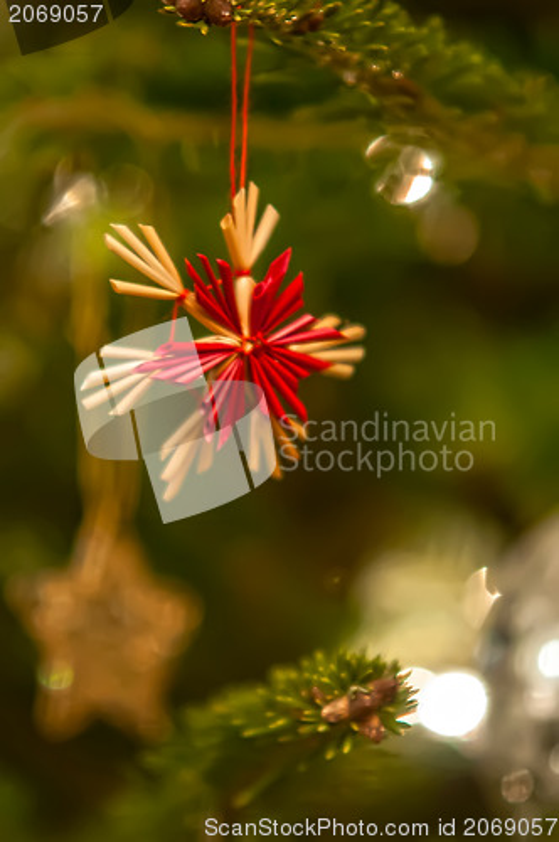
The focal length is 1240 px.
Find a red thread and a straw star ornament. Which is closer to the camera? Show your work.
Red thread: pixel (233, 110), depth ~ 30.0 cm
Straw star ornament: pixel (234, 335), depth ~ 25.6 cm
Depths: 25.6 < 30.0
Closer to the camera: straw star ornament
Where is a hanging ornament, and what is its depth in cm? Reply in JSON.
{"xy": [103, 576], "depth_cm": 38.9}
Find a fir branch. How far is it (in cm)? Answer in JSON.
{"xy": [263, 740], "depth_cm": 29.7}
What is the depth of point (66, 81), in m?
0.348
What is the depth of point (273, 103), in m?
0.328
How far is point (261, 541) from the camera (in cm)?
43.1
